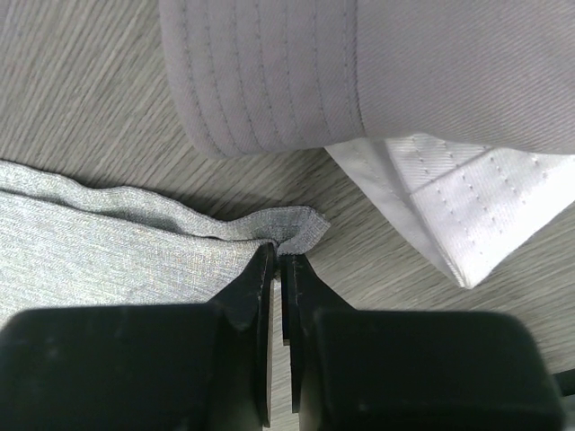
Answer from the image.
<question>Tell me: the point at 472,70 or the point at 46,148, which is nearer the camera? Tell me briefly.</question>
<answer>The point at 472,70 is closer.</answer>
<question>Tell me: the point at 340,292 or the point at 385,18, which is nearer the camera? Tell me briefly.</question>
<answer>The point at 385,18 is closer.</answer>
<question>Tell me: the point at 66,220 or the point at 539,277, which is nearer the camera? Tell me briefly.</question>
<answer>The point at 539,277 is closer.</answer>
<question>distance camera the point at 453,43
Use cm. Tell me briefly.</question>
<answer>6.7 cm, roughly.</answer>
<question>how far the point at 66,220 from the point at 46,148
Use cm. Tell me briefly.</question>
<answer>About 3.5 cm, straight-line.</answer>
